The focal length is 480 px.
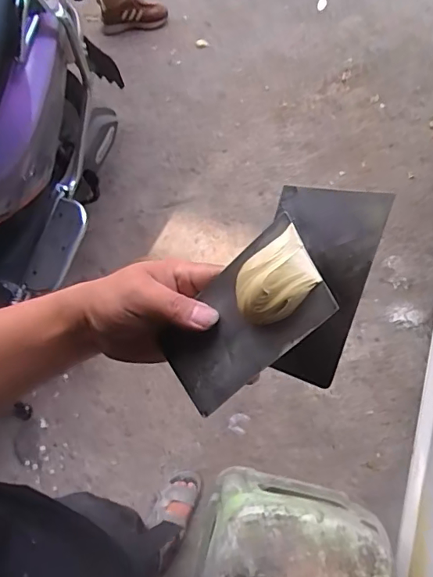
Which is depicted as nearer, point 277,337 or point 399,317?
point 277,337

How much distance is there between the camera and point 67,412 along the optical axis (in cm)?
143.1

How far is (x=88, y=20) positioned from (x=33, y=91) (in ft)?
3.970

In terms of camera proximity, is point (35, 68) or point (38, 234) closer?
point (35, 68)

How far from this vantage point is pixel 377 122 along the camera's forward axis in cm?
179.8

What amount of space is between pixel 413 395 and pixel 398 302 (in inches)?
11.83

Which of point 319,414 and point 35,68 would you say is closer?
point 35,68

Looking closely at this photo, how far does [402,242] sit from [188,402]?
905 millimetres

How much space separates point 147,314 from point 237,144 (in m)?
1.635

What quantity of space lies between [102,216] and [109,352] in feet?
5.046

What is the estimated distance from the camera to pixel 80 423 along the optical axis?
1.427 meters

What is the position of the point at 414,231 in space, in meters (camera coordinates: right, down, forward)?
(0.686, -0.198, 1.622)

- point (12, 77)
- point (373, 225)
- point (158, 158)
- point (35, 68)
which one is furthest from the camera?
point (158, 158)

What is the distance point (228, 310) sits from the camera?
1.135 ft

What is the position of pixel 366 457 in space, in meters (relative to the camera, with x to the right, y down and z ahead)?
(0.429, 0.483, 1.309)

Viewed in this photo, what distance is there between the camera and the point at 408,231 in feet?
5.358

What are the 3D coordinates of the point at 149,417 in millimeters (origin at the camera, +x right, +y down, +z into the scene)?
(-197, 384, 1401)

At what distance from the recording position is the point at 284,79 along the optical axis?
2.003m

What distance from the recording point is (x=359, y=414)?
1368 mm

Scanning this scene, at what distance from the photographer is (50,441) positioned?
1.415 m

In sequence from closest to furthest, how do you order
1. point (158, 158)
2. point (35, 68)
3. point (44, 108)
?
point (35, 68)
point (44, 108)
point (158, 158)

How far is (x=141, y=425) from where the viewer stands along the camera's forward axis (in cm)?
140.2

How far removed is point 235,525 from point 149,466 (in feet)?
2.111
